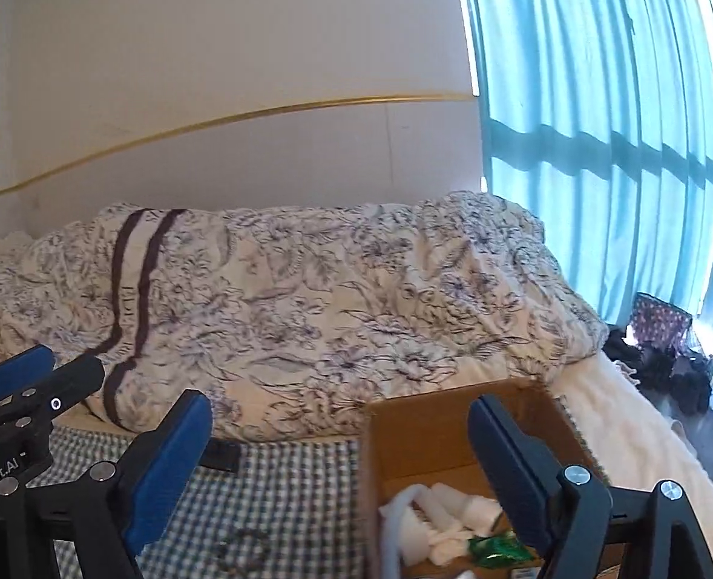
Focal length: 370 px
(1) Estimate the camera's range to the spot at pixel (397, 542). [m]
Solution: 0.308
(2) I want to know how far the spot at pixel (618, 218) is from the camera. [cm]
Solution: 135.6
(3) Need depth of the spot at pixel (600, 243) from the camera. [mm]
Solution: 1393
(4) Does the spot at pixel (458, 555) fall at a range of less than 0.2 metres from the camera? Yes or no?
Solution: no
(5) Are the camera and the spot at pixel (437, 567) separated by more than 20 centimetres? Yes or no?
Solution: yes
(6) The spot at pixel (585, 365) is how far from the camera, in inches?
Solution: 24.7
